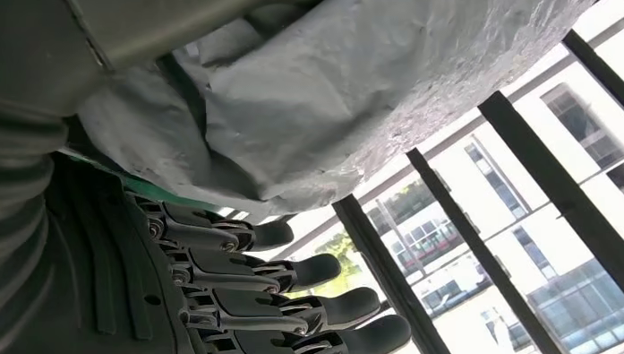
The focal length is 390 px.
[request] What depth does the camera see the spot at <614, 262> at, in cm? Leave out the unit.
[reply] 215.0
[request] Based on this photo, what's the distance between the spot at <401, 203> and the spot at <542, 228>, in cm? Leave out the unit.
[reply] 87.9
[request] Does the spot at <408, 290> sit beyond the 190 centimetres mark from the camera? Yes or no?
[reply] Yes
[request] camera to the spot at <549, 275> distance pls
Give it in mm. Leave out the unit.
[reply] 2273
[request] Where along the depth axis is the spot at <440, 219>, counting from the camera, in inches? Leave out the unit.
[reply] 100.9
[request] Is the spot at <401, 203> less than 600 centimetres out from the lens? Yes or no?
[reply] Yes
